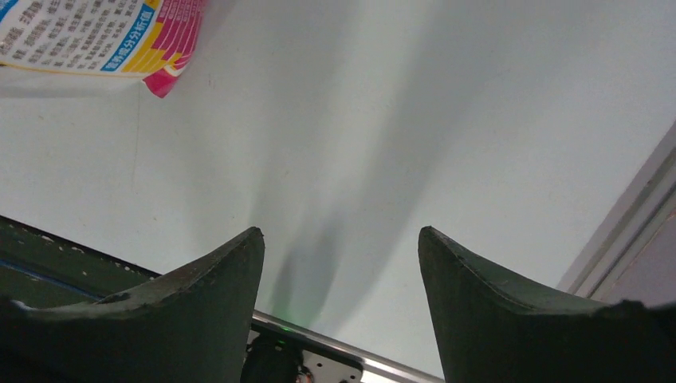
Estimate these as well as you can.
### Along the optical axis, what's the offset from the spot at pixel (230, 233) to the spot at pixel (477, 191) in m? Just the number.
-0.06

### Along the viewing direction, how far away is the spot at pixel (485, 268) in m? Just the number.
0.09

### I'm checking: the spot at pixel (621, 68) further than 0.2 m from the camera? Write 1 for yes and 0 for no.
1

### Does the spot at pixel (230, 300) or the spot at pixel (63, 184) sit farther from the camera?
spot at pixel (63, 184)

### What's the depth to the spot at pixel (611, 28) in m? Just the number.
0.24

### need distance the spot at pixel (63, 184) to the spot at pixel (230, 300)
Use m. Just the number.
0.38

